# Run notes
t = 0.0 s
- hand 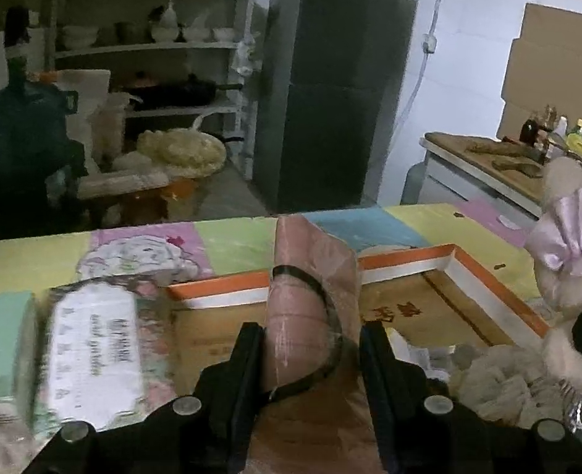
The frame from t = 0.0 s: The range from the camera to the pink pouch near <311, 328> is 114 millimetres.
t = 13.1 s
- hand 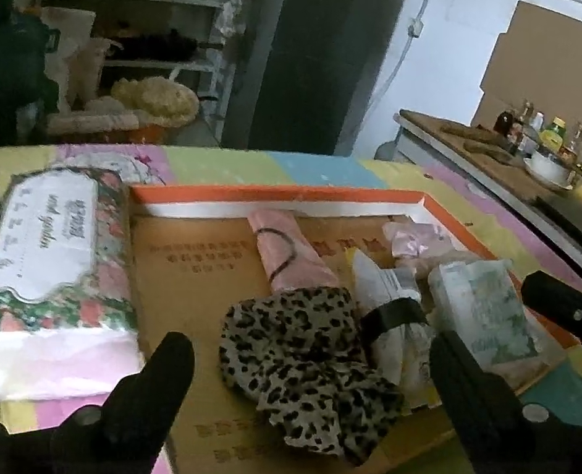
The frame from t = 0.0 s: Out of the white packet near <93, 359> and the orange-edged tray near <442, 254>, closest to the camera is the white packet.
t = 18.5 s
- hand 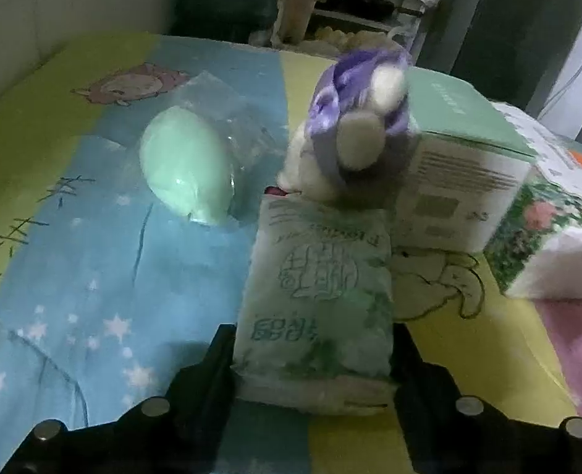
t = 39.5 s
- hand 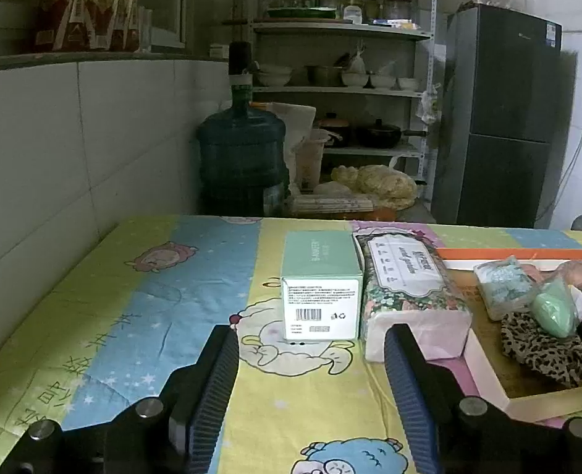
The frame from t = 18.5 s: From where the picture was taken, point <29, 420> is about 94 millimetres away.
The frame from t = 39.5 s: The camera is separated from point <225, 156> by 1066 millimetres.
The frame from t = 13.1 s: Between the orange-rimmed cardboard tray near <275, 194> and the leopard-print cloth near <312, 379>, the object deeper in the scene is the orange-rimmed cardboard tray.
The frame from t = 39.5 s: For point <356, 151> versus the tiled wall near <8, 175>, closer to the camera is the tiled wall near <8, 175>.
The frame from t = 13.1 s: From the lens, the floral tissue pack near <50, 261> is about 149 millimetres away.
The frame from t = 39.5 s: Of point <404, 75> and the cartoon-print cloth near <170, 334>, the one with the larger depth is point <404, 75>.
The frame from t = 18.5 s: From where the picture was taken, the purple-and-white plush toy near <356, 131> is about 118 millimetres away.
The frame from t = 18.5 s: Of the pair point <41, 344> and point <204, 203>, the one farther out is point <204, 203>.
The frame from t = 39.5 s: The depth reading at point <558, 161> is 1887 millimetres.
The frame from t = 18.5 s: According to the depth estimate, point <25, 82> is 252 millimetres from the camera.
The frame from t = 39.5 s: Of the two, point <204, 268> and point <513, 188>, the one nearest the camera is point <204, 268>.
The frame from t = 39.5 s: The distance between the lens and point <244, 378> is 282 millimetres.
